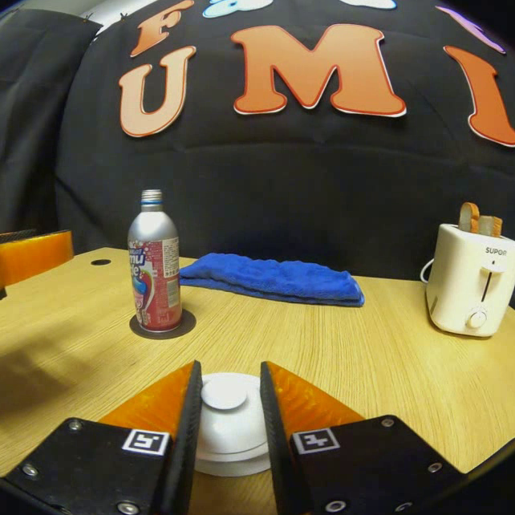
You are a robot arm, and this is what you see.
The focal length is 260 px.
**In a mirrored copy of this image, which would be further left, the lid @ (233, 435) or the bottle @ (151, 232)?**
the lid

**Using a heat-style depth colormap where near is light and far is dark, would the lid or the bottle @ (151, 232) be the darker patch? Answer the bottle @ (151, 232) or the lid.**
the bottle

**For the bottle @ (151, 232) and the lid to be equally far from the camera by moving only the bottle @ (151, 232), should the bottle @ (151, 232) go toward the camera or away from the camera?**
toward the camera

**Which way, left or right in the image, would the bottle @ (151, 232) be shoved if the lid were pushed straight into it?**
left

